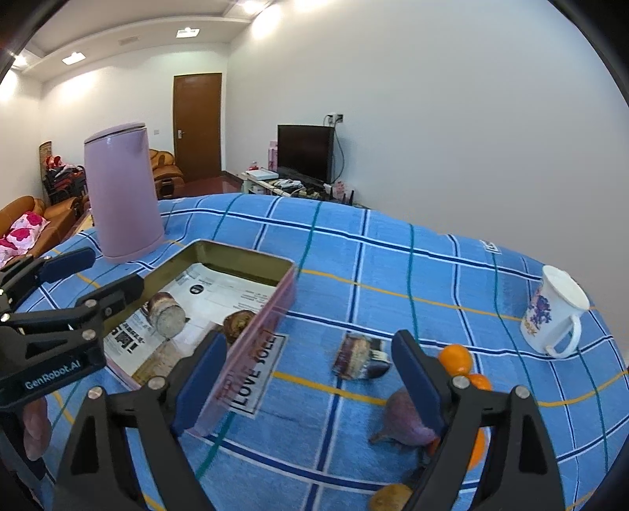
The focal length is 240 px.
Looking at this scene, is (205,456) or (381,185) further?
(381,185)

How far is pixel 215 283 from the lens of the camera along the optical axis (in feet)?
0.984

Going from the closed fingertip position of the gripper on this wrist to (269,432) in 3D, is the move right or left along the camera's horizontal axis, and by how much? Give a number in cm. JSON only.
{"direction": "left", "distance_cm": 3.0}

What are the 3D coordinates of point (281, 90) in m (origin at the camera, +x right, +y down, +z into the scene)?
(-0.275, -1.886, 2.034)

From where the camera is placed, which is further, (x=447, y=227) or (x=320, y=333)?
(x=447, y=227)

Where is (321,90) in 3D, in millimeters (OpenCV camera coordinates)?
(115, -1502, 1616)

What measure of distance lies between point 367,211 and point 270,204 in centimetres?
16.4

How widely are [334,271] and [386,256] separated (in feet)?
0.271

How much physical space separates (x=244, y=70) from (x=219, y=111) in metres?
1.172

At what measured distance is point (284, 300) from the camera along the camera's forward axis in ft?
0.813

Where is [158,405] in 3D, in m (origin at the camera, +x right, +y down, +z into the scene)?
(-0.048, 0.044, 0.057)

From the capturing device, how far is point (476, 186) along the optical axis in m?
0.965

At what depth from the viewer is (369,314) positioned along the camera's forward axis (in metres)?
0.269

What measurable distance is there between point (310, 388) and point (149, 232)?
1.202 feet

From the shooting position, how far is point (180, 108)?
3.027 metres

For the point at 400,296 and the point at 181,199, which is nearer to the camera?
the point at 400,296

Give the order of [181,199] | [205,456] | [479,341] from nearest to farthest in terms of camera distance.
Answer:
[205,456] → [479,341] → [181,199]

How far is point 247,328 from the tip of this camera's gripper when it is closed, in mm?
74

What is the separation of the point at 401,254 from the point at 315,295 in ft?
0.484

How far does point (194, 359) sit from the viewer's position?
86mm

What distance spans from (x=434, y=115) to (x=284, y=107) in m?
1.650

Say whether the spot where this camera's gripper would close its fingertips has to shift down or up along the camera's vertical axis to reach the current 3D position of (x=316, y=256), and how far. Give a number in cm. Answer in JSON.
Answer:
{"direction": "up", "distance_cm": 5.6}

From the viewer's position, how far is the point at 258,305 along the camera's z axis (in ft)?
0.888

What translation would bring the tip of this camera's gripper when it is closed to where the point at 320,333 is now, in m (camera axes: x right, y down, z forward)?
(0.012, 0.030, 0.116)

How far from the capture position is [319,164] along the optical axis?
5.699ft

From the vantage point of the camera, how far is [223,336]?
0.354 ft

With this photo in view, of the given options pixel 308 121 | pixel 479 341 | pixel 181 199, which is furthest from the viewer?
pixel 308 121
